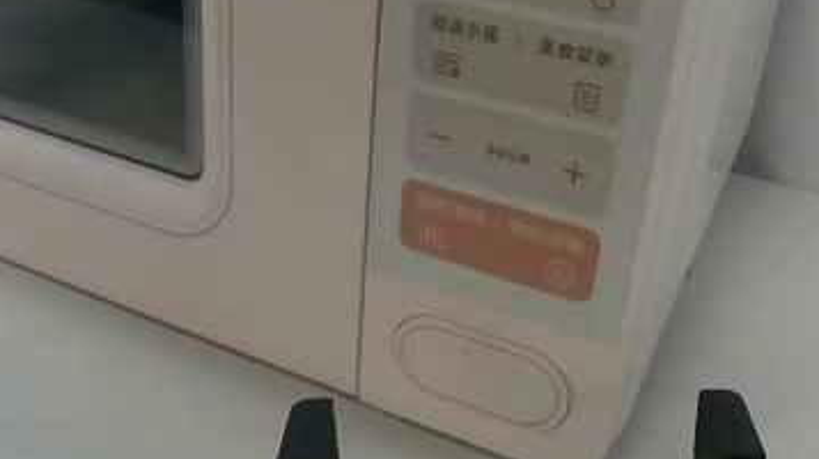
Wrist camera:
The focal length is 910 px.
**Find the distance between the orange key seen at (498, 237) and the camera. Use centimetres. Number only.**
25.0

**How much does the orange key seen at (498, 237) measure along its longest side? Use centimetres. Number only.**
5.8

